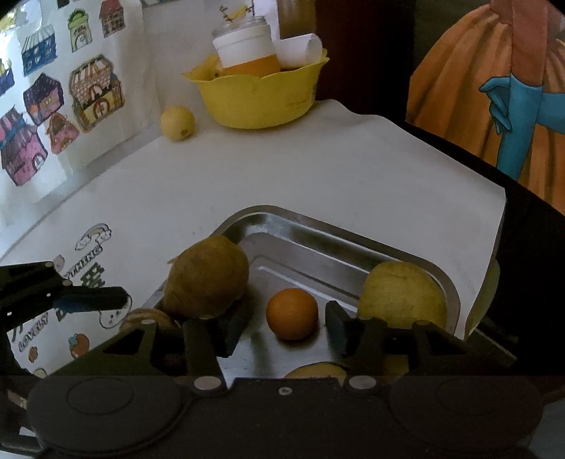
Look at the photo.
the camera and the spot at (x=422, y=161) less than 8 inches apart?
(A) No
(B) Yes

(A) No

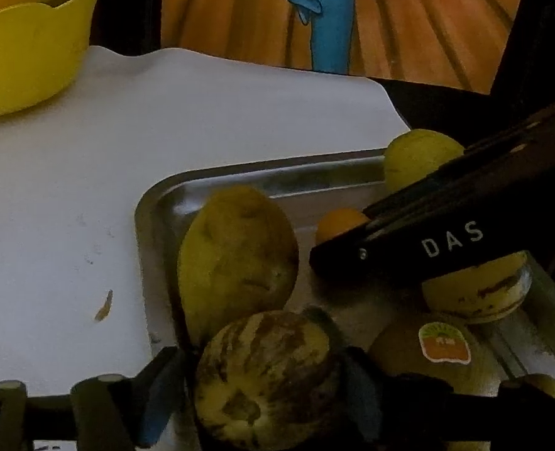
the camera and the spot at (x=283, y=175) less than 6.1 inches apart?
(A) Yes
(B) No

(B) No

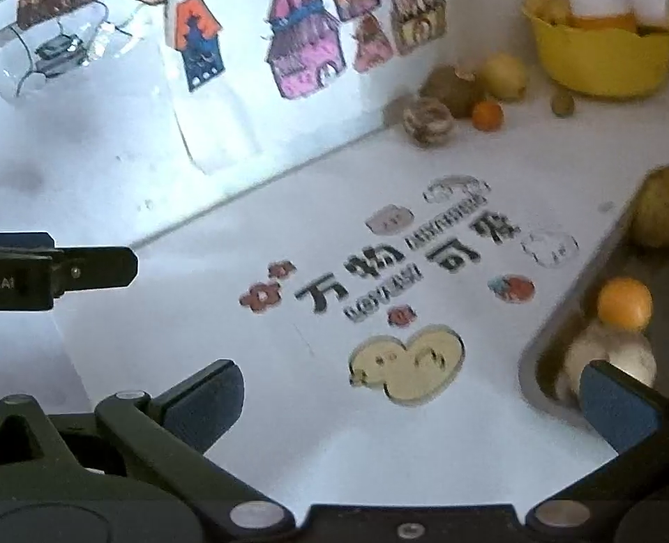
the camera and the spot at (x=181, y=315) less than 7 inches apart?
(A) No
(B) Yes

(A) No

